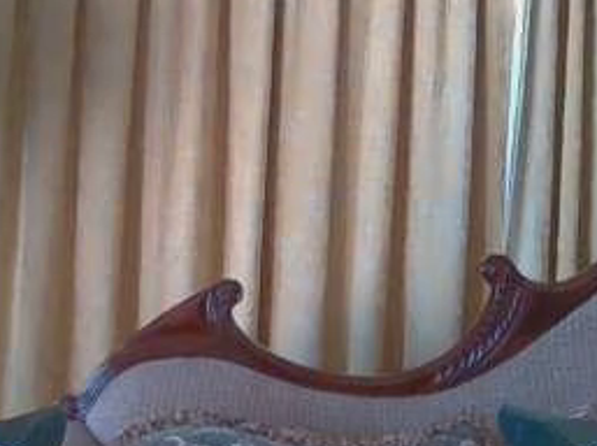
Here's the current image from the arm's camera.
Depth to the spot at <117, 24>, please. Roughly is fine.
approx. 2.4 m
Is the spot at <289, 5> nearer to the camera than the spot at <493, 291>, or the other way round?
the spot at <493, 291>
Is the gap between the camera and the spot at <324, 142> smaller than 1 m? Reply YES or NO.
NO
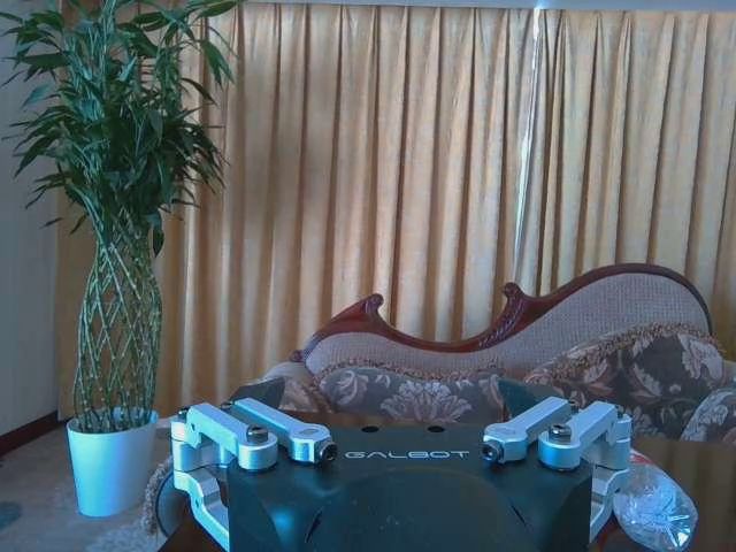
Depth to the spot at <453, 244>, please. Roughly is fine.
approx. 2.4 m
Is the spot at <219, 40> nearer to the camera than the spot at <699, 469>, or the other way round?
the spot at <699, 469>
Is the gap between the camera and the spot at <120, 216> smaller than 3 m? Reply YES or NO.
YES
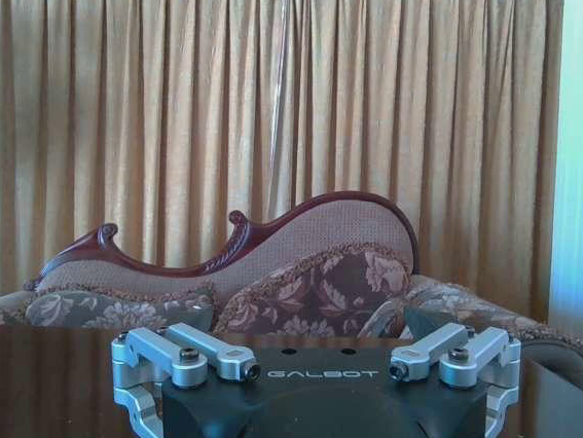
Depth to the spot at <47, 166>, please. Roughly is fine.
approx. 2.3 m
Is the gap between the camera and the spot at <289, 69> smaller than 1 m? Reply YES or NO.
NO
